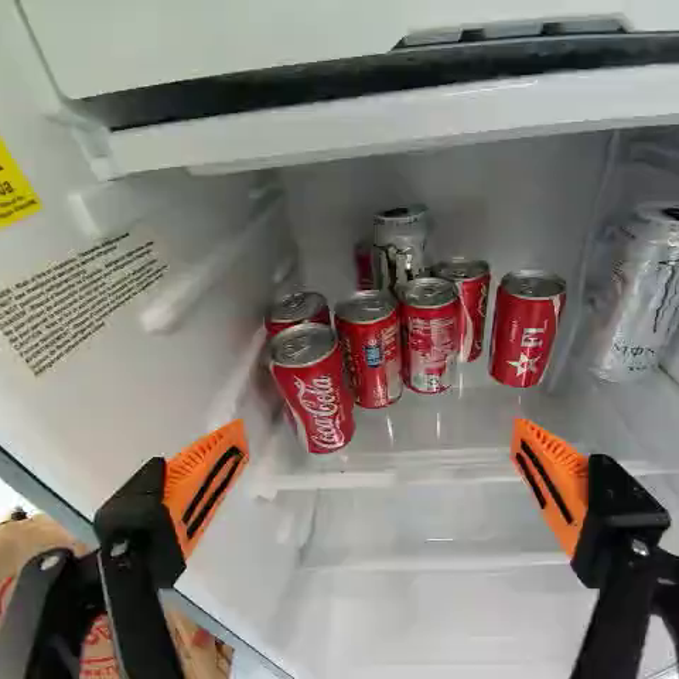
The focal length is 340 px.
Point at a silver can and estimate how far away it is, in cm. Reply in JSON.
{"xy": [662, 251], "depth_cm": 25.0}
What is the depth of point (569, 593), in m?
0.476
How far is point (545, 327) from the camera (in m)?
0.292
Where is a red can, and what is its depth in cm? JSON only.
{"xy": [529, 297], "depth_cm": 28.2}
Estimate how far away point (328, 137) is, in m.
0.140
